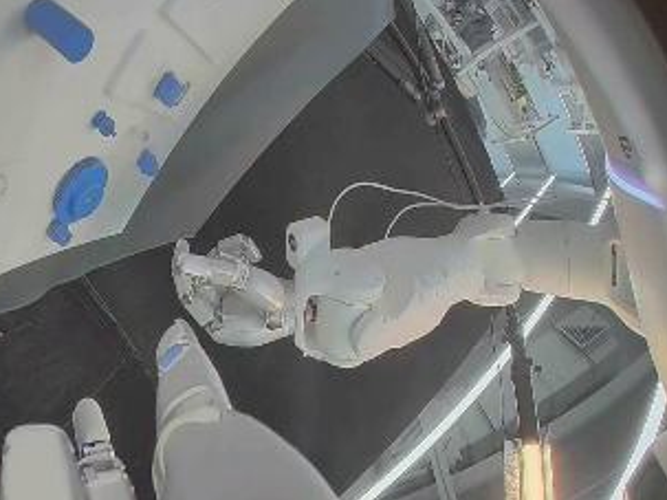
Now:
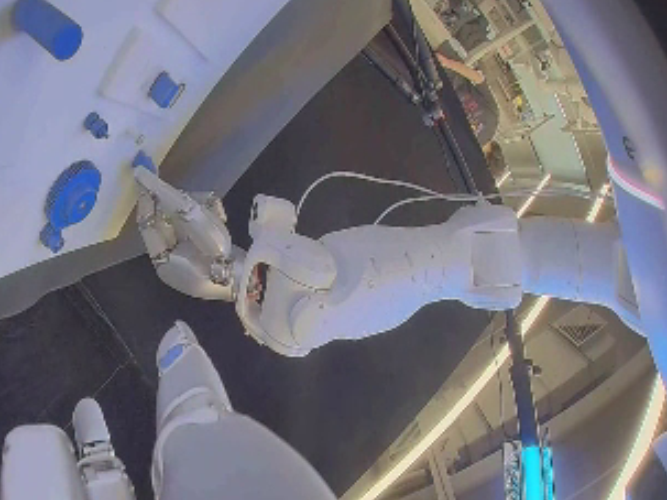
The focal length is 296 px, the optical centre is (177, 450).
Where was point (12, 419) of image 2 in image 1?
[15, 413]
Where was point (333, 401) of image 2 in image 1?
[335, 399]
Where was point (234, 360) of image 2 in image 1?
[235, 359]
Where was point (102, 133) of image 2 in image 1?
[109, 131]
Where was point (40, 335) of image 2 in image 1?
[44, 330]
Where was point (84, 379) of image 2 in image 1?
[87, 374]
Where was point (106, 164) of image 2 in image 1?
[113, 161]
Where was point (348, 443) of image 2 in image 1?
[350, 441]
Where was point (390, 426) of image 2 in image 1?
[392, 424]
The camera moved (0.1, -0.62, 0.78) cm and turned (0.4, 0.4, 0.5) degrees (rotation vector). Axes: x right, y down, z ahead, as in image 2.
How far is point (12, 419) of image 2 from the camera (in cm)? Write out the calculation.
Match in image 1: (15, 413)
Lens distortion: too large to triangulate
Estimated depth ≈ 70.3 cm
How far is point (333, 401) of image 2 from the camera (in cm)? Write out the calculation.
Match in image 1: (335, 399)
Lens distortion: too large to triangulate
Estimated depth ≈ 106.1 cm
